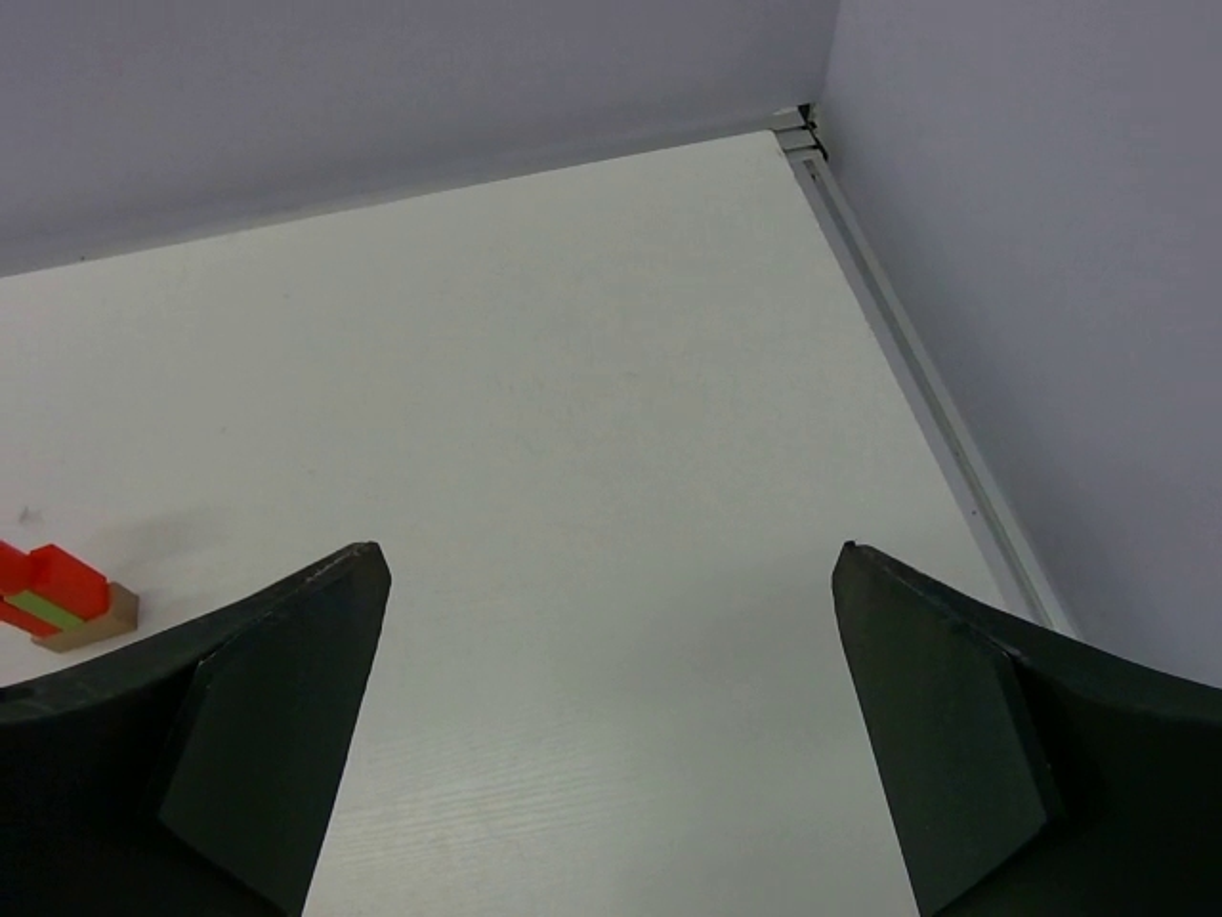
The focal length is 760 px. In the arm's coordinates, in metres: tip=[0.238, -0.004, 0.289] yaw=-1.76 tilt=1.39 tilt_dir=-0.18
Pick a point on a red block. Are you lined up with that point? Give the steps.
Red block: at (69, 583)
Where the gripper would land if lowered straight down: (650, 776)
Gap right in the image ~ -0.327 m
Gap up in the image ~ 0.095 m
Image right, in the arm's axes = (cos(yaw), sin(yaw)) = (cos(-1.76), sin(-1.76)) = (-0.188, -0.982)
Image up, in the arm's axes = (-sin(yaw), cos(yaw)) = (0.982, -0.188)
Move = gap right * image right + gap up * image up = -0.327 * (-0.188, -0.982) + 0.095 * (0.982, -0.188) = (0.155, 0.303) m
Target = tip + move = (0.238, -0.004) + (0.155, 0.303) = (0.393, 0.299) m
Distance to move = sqrt(0.155**2 + 0.303**2) = 0.340 m
Lined up (within 0.02 m)? 0.340 >= 0.02, so no
